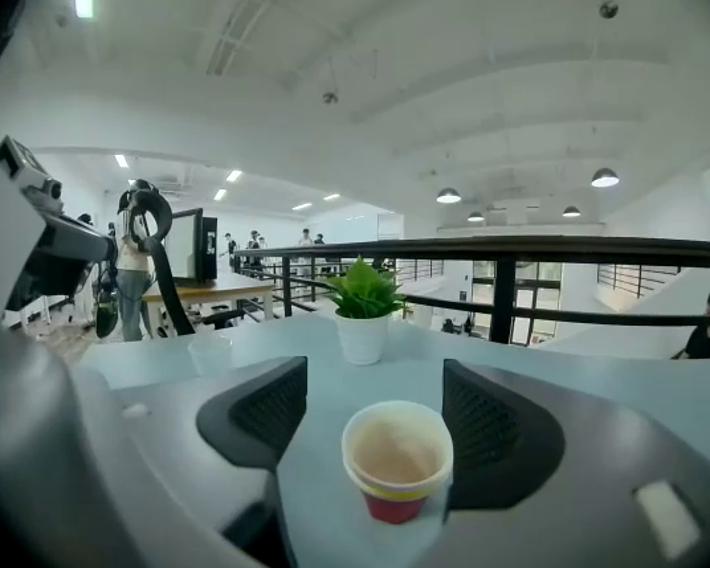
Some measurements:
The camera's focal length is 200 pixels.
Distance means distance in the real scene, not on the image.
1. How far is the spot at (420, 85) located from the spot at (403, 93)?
Roughly 13.3 inches.
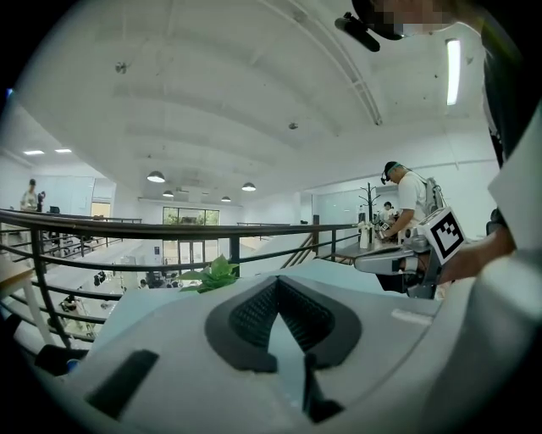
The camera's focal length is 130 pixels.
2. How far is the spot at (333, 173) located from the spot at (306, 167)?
Roughly 39.9 inches.
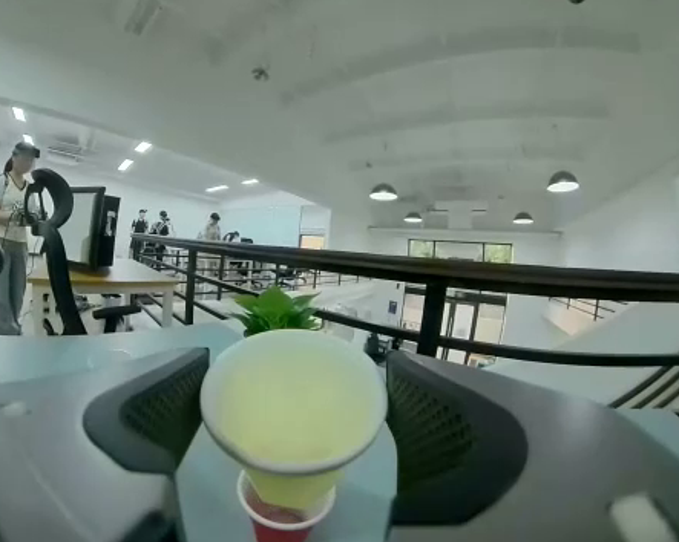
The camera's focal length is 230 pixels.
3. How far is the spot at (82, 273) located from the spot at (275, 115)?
Roughly 152.7 inches.
